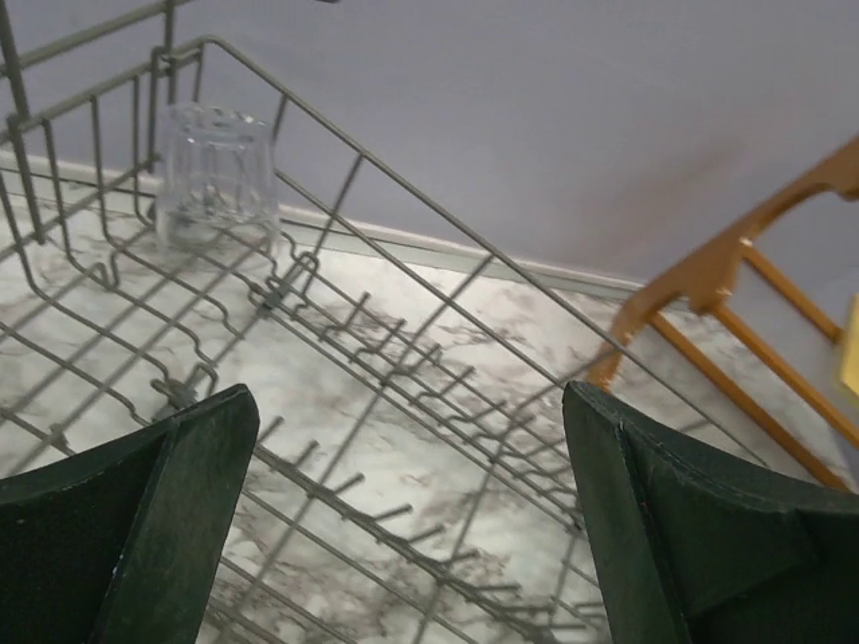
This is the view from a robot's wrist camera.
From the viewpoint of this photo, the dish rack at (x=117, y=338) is 36.2 centimetres away.
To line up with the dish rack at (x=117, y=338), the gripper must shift left.
